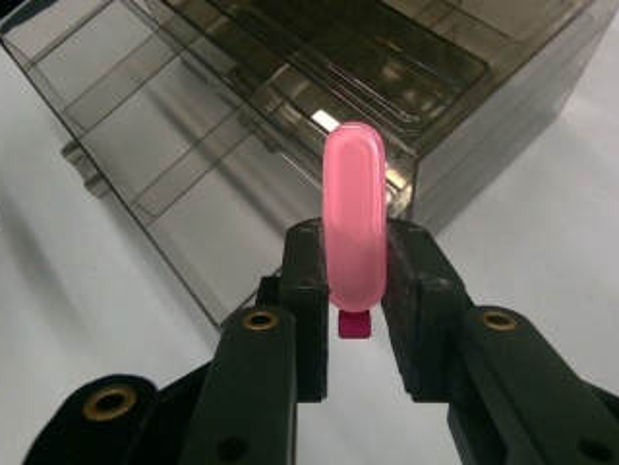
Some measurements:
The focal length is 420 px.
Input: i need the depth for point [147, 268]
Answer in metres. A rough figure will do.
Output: Roughly 0.26 m.
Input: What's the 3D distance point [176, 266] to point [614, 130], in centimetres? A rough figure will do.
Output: The distance is about 27 cm.
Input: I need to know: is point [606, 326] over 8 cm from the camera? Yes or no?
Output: yes
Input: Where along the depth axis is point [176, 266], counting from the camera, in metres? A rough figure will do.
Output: Close to 0.25 m.
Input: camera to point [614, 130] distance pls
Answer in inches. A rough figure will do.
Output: Maybe 9 in.
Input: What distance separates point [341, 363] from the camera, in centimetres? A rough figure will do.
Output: 21 cm or so.
